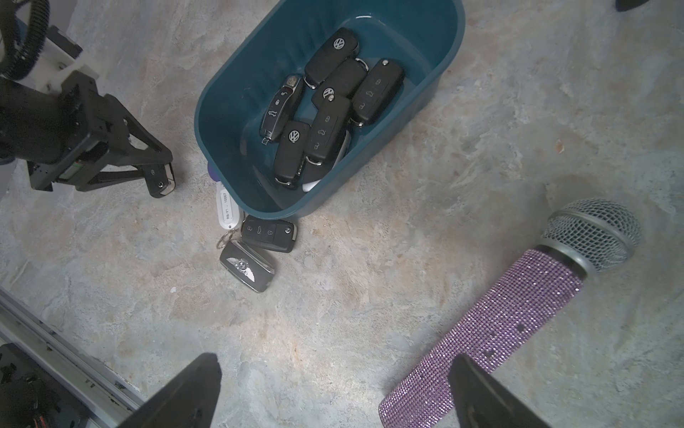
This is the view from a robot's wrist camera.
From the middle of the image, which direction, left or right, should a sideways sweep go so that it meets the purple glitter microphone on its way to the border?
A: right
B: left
A
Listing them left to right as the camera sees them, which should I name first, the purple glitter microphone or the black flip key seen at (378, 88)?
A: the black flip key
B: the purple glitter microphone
A
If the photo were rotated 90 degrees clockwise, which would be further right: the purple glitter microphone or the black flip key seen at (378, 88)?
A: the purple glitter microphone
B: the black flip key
B
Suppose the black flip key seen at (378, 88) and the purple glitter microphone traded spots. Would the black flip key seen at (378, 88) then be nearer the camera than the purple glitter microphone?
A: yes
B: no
A
